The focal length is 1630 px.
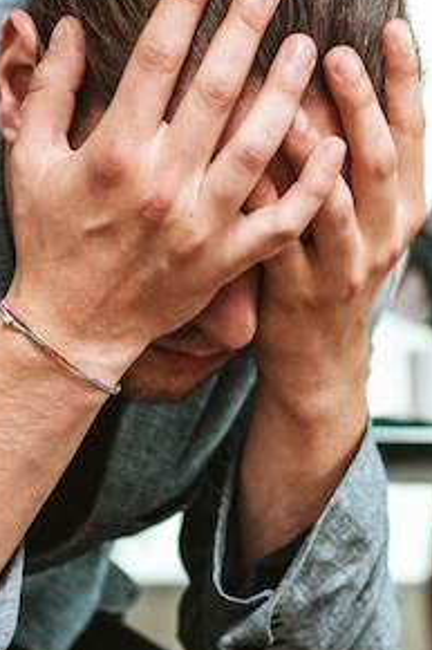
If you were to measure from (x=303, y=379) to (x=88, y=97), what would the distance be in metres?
0.16

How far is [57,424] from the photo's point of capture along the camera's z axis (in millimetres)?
653

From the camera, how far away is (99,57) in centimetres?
65

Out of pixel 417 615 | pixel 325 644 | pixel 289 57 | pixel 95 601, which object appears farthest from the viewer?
pixel 417 615

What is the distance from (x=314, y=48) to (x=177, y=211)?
0.27 ft

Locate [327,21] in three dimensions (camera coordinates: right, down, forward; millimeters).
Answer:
(44, -119, 637)

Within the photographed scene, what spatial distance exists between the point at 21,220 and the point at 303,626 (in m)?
0.23

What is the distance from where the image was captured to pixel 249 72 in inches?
24.8

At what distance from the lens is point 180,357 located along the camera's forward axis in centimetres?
71

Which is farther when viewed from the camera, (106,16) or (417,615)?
(417,615)

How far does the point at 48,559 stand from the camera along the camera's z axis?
807mm

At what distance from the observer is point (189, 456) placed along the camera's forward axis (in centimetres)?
82

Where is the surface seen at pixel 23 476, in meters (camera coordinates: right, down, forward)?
(-0.08, 0.06, 0.65)

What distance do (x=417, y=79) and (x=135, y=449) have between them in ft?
0.75

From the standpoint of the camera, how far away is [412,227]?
2.34ft

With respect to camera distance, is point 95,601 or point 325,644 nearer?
point 325,644

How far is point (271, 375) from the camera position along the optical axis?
0.73m

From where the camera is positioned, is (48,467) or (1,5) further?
(1,5)

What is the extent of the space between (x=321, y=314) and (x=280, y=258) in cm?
4

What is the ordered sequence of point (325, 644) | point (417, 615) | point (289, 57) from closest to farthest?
point (289, 57)
point (325, 644)
point (417, 615)

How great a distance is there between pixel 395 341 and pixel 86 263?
1033 millimetres

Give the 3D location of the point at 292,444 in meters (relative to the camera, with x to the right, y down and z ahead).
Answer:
(0.03, 0.05, 0.75)

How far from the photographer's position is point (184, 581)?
875 mm
